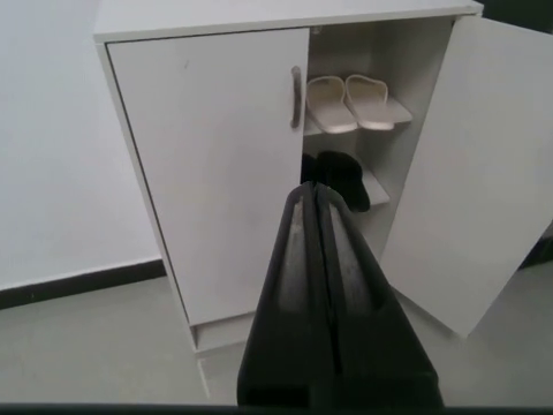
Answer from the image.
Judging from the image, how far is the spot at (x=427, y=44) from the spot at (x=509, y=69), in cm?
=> 14.3 centimeters.
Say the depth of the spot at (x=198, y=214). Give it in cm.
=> 56.8 centimeters.
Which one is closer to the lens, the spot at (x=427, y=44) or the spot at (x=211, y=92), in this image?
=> The spot at (x=211, y=92).
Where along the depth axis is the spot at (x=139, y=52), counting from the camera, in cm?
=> 39.3 centimeters.
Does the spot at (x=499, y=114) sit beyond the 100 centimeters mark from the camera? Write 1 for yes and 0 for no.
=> 0
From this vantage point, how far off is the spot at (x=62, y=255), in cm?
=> 89.0 centimeters.
